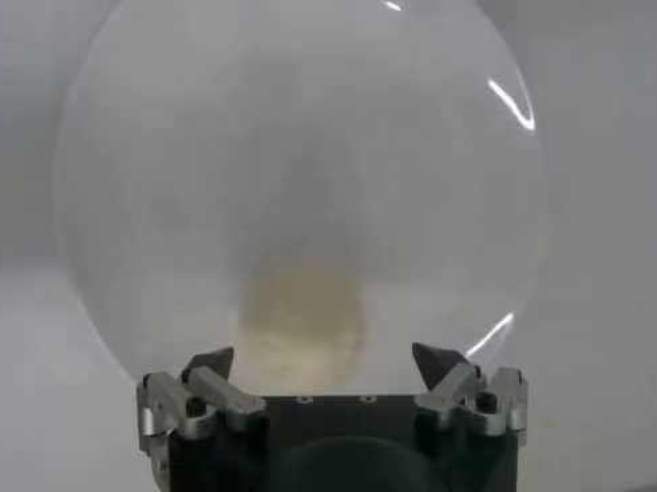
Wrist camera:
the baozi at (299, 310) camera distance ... 286 millimetres
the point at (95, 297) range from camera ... 239 millimetres
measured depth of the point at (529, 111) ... 314 millimetres
